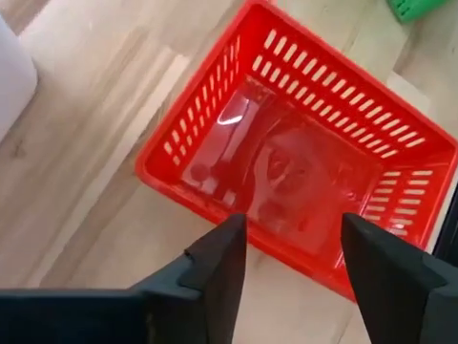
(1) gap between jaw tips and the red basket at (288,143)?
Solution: 0.122 m
